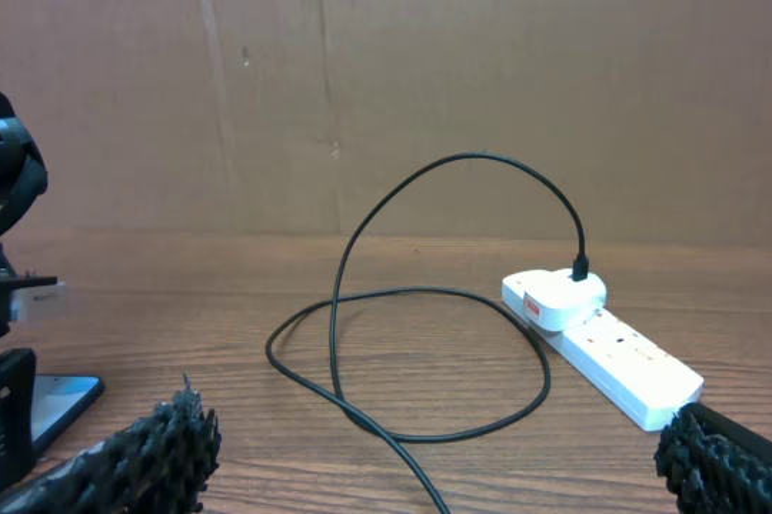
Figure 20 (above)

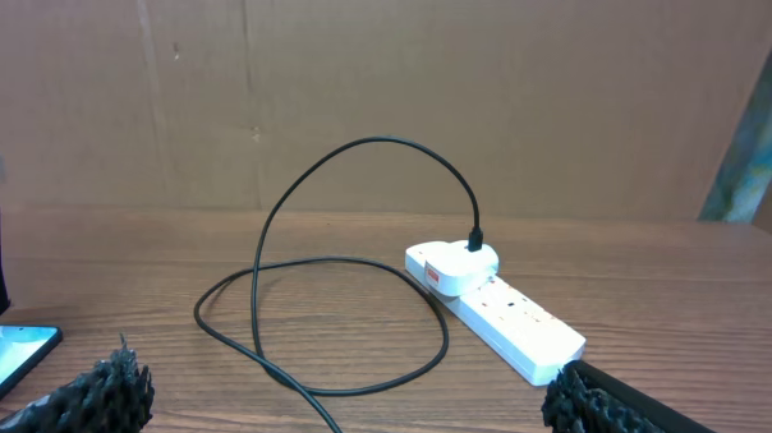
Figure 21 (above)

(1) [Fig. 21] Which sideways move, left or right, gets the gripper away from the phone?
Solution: right
